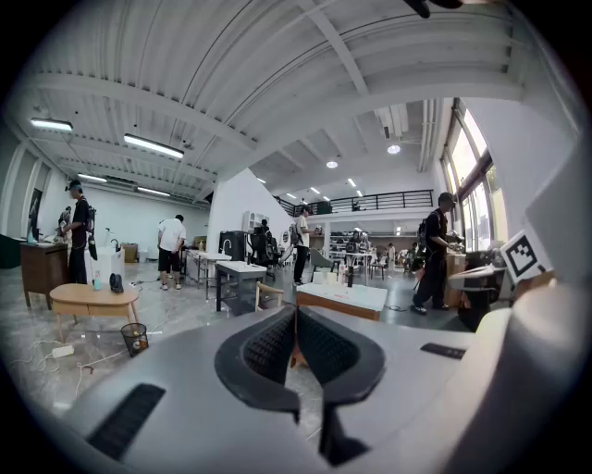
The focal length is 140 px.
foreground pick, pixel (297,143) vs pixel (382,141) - pixel (382,141)
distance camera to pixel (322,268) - 7.7 ft
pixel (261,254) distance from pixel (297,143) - 20.8 ft
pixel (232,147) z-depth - 7.9 ft
